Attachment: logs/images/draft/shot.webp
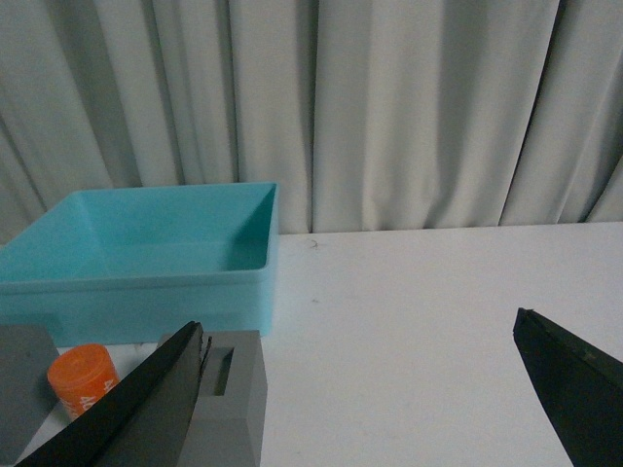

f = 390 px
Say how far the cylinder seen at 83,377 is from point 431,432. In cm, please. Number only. 30.1
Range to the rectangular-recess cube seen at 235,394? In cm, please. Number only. 29.2
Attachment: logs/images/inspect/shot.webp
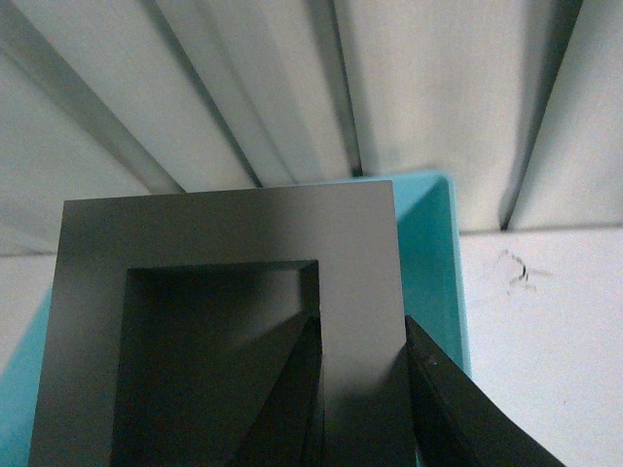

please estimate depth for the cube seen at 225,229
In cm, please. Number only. 9.9
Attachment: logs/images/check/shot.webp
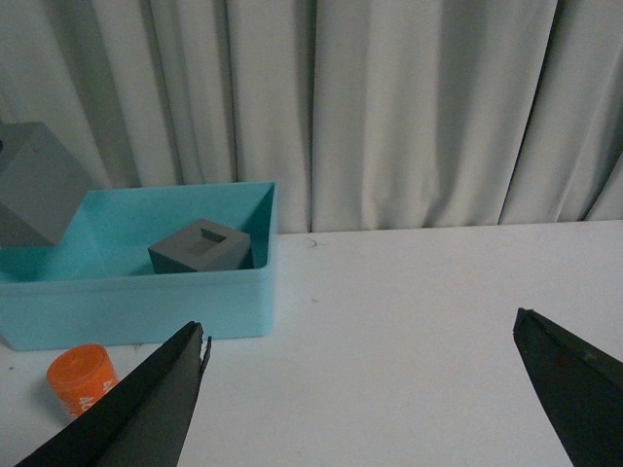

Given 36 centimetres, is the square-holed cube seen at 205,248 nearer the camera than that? Nope
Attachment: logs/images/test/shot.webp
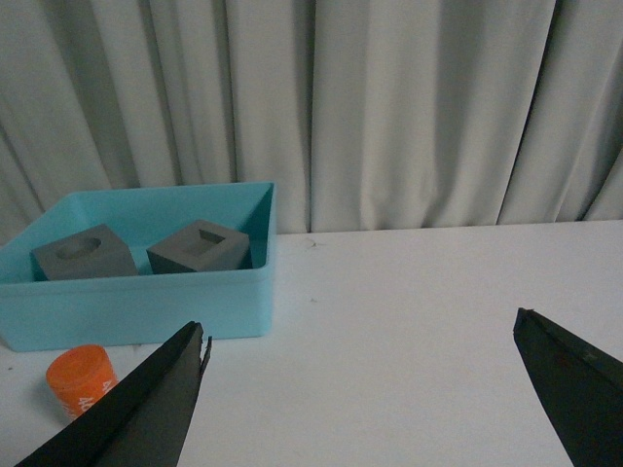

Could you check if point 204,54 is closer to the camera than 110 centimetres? Yep
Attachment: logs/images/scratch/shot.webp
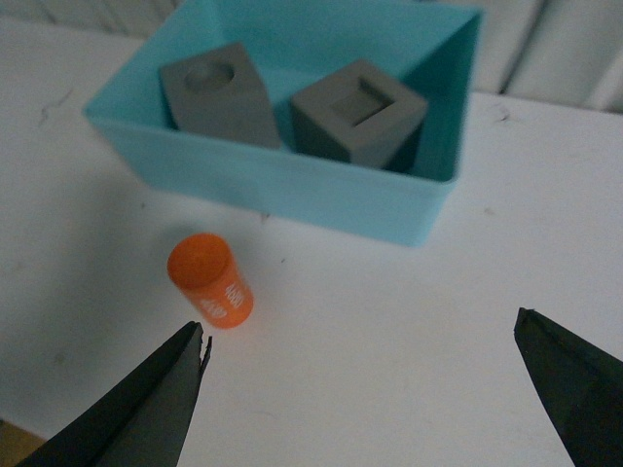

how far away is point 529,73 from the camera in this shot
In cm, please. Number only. 42.3
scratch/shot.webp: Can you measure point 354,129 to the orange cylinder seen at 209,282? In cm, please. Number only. 17.2
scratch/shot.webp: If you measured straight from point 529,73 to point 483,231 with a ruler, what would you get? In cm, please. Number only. 20.2
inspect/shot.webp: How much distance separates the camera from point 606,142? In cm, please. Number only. 22.5
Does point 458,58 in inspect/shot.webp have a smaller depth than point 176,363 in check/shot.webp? Nope
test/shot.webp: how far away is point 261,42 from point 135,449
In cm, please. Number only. 50.6
